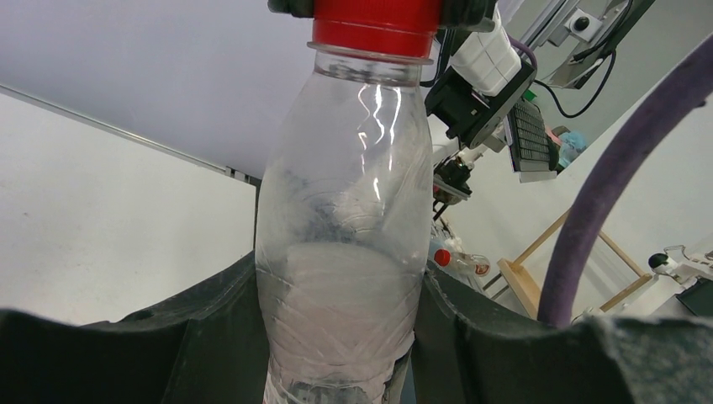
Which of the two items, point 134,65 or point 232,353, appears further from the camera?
point 134,65

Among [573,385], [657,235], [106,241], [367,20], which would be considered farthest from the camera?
[657,235]

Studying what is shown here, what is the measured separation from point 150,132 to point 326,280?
71.6 centimetres

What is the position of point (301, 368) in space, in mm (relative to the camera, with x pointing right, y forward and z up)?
(-16, 109, -49)

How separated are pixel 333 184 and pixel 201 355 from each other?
0.05 meters

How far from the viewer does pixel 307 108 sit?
0.10 metres

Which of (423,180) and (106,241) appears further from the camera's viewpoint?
(106,241)

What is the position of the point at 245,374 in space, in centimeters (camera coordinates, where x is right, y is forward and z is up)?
(-3.0, 10.0, -4.7)

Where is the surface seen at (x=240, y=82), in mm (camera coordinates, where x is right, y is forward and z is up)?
(-210, 666, 227)

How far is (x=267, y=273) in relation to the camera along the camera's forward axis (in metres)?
0.11

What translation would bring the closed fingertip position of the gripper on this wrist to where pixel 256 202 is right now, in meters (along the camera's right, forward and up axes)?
(-0.192, 0.587, 0.025)

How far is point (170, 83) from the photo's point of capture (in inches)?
25.22

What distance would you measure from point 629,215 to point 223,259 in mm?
2383

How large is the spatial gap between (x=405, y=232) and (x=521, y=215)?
2.70m

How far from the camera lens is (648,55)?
2.15 meters

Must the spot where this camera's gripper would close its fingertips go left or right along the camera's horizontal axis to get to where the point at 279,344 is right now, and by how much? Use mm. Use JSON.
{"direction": "left", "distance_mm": 18}

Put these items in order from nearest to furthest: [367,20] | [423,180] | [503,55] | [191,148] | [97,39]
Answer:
[367,20] < [423,180] < [503,55] < [97,39] < [191,148]

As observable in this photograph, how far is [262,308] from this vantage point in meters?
0.11

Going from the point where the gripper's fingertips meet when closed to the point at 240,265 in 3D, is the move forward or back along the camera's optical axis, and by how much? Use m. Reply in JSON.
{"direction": "back", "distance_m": 0.038}

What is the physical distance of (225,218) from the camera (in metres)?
0.61

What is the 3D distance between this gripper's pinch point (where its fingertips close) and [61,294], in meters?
0.40

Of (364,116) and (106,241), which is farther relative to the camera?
(106,241)

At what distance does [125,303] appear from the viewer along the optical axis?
415 mm

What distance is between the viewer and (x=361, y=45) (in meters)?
0.08

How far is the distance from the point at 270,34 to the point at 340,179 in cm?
62.2

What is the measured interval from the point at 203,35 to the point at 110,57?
15.6 centimetres

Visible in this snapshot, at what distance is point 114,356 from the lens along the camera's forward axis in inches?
1.91
